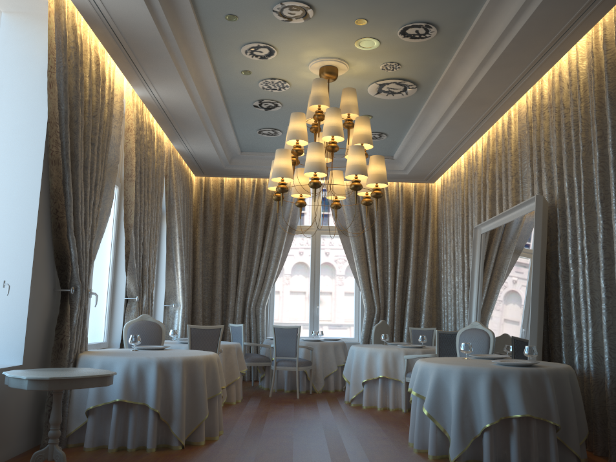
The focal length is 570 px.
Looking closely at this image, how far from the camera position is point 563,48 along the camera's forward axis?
19.5ft

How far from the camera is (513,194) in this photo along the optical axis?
7.74m

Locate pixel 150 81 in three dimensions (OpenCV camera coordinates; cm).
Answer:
(-193, -184, 705)

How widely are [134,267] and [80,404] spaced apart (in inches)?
105

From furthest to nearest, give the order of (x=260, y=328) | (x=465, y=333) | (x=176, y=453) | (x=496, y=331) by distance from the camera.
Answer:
1. (x=260, y=328)
2. (x=496, y=331)
3. (x=465, y=333)
4. (x=176, y=453)

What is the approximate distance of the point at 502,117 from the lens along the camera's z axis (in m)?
8.18

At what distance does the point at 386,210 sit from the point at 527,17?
21.8ft

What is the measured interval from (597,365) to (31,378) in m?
4.95

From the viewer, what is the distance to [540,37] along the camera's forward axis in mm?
5715

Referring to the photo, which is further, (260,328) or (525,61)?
(260,328)

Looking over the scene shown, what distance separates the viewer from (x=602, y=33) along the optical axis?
18.7 ft

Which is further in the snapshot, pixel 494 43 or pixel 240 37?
pixel 240 37

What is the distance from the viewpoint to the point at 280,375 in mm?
9838

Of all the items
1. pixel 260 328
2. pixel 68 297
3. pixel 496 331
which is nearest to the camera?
pixel 68 297

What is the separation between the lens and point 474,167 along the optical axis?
957cm

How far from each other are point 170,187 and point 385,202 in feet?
14.4

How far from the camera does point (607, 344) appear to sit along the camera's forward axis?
5243 mm

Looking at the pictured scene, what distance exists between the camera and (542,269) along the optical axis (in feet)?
20.4

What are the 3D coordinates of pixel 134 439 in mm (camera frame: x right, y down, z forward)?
(-1568, 1890, 5229)

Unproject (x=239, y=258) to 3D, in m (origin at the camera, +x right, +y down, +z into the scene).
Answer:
(-1.41, 0.56, 11.79)

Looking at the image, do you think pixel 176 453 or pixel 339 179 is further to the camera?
pixel 339 179

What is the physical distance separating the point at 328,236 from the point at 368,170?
11941 millimetres

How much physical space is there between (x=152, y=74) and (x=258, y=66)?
4.27 ft
